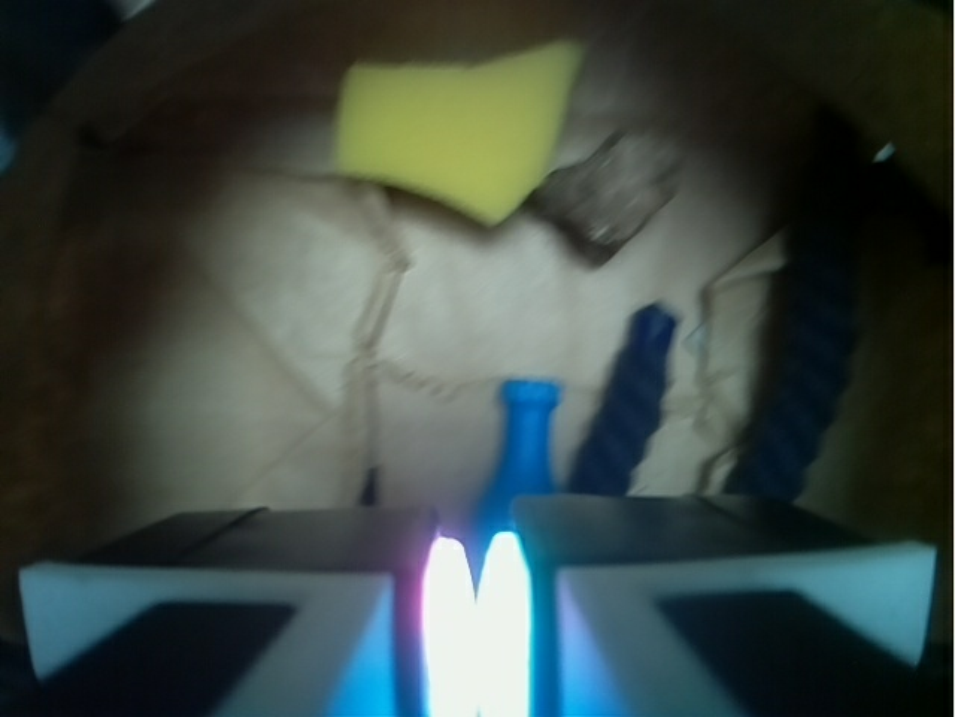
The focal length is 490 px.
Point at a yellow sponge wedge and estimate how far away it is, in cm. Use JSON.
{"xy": [463, 135], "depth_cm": 12.9}
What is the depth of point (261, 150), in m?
0.14
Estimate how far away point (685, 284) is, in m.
0.15
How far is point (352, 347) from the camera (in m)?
0.15
